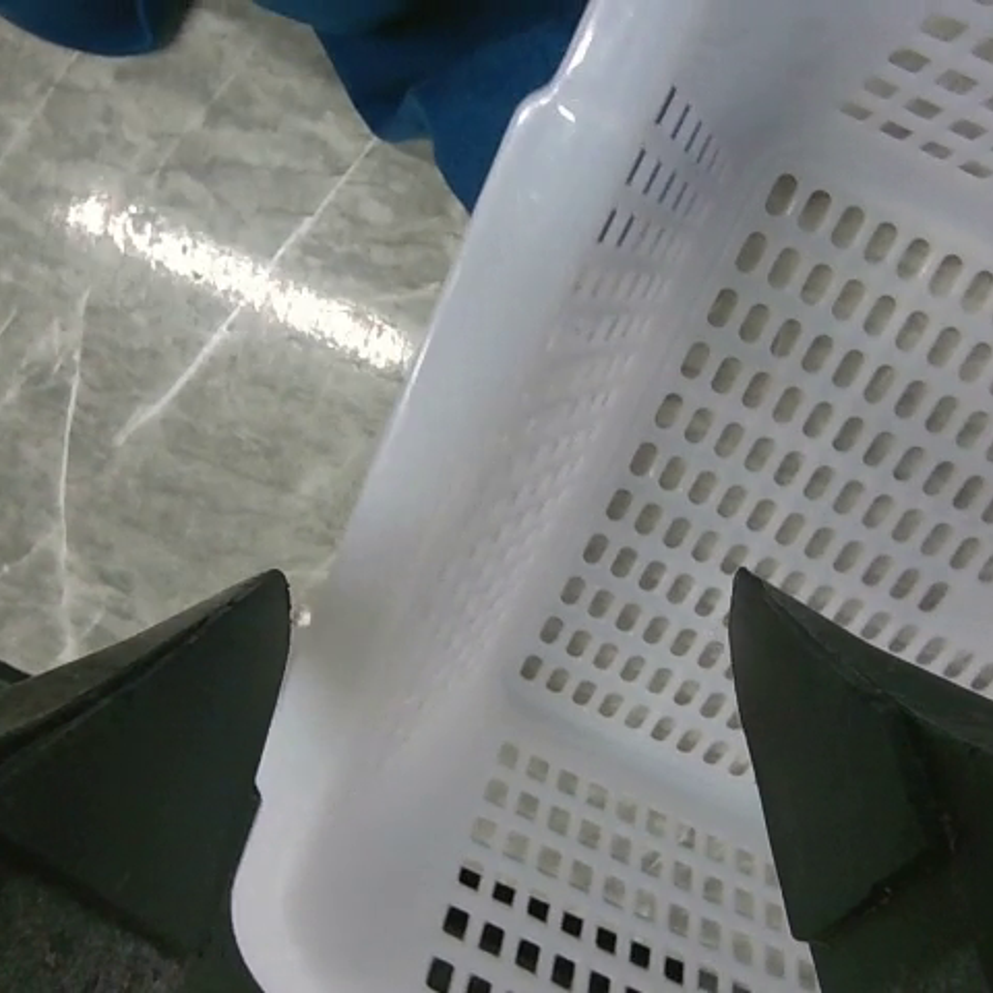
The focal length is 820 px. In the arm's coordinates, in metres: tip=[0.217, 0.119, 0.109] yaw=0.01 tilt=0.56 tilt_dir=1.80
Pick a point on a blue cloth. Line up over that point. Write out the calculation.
Blue cloth: at (441, 71)
Spot straight below the gripper: (545, 496)
Error right in the image ~ -0.029 m
Error up in the image ~ 0.098 m
Image right, in the arm's axes = (cos(yaw), sin(yaw)) = (cos(0.01), sin(0.01)) = (1.000, 0.010)
Image up, in the arm's axes = (-sin(yaw), cos(yaw)) = (-0.010, 1.000)
Move = error right * image right + error up * image up = -0.029 * (1.000, 0.010) + 0.098 * (-0.010, 1.000) = (-0.030, 0.098) m
Goal = tip + move = (0.217, 0.119) + (-0.030, 0.098) = (0.187, 0.217) m
Length of the move = sqrt((-0.030)**2 + 0.098**2) = 0.102 m
Already lined up (within 0.02 m)? 0.102 >= 0.02, so no
